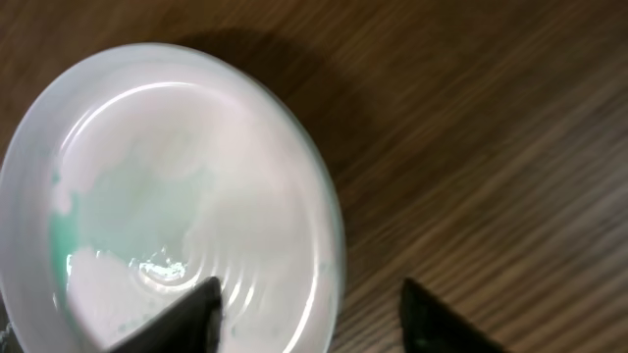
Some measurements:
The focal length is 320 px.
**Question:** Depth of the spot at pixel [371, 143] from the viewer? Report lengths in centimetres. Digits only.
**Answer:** 14.5

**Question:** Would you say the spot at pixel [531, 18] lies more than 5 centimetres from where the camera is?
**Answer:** Yes

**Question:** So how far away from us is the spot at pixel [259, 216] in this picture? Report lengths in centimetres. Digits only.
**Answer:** 15.4

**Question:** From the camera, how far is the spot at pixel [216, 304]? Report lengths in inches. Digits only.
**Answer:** 3.5

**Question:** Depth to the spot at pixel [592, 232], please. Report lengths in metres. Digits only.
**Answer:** 0.124

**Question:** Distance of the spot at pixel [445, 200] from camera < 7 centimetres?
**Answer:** No

